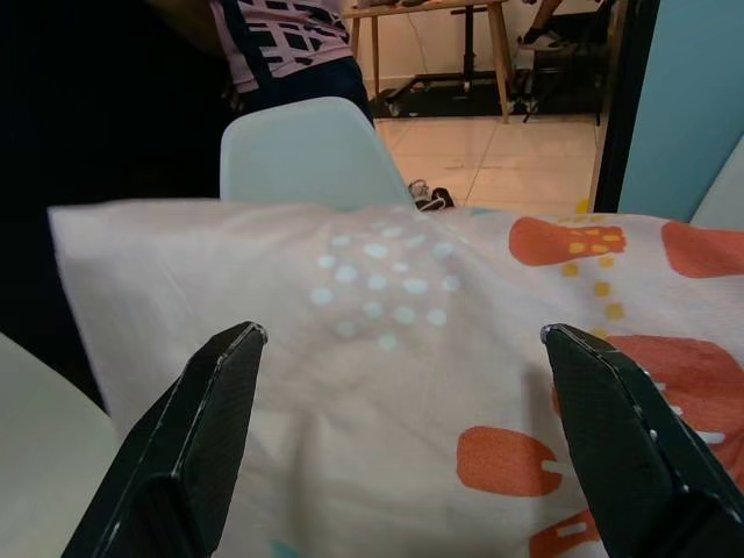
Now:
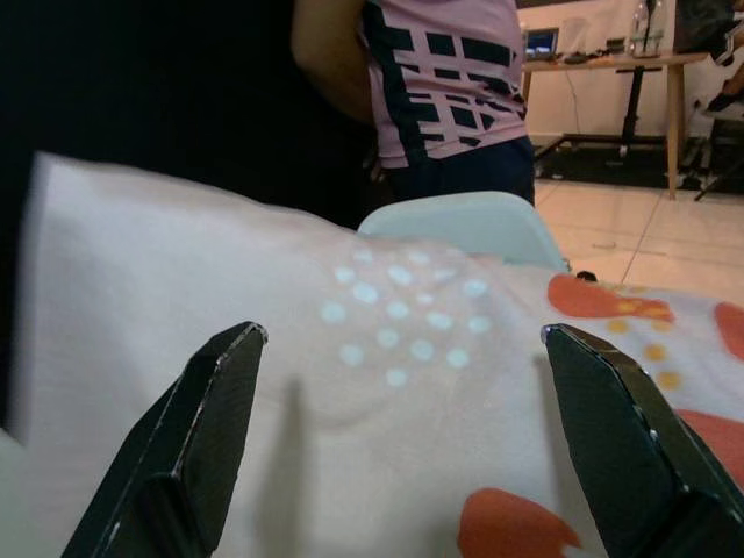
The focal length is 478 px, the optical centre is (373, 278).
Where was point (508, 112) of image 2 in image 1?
[332, 36]
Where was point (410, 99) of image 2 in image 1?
[250, 28]
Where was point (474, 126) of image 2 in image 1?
[306, 48]
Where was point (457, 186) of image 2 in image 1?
[300, 100]
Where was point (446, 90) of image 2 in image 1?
[278, 19]
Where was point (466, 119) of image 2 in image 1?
[298, 42]
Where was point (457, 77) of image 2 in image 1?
[285, 7]
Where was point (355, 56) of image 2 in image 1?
out of view
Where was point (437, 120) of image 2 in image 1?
[275, 45]
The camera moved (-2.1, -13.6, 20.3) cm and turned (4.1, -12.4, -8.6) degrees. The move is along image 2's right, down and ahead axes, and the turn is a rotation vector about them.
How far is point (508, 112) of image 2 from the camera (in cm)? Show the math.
In image 1: (332, 36)
Lens distortion: small
With the camera's turn undone = (332, 36) rotated by (-4.1, 12.4, 8.6) degrees = (469, 79)
Shift in x = 469 - 508 = -39 px
Pixels from centre = 469 - 373 = 96 px
Depth = (focal length * move right - pixels from centre * move ahead) / shift = (478 * (-2.1) - 96 * 20.3) / (-39) = (-1003.8 - 1948.8) / (-39) = -2952.6 / (-39) = 75.7 cm
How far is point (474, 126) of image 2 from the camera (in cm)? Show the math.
In image 1: (306, 48)
Lens distortion: small
With the camera's turn undone = (306, 48) rotated by (-4.1, 12.4, 8.6) degrees = (442, 89)
Shift in y = 89 - 126 = -37 px
Pixels from centre = 89 - 278 = -189 px
Depth = (focal length * move down - pixels from centre * move ahead) / shift = (478 * (-13.6) - (-189) * 20.3) / (-37) = (-6500.8 - (-3836.7)) / (-37) = -2664.1 / (-37) = 72.0 cm
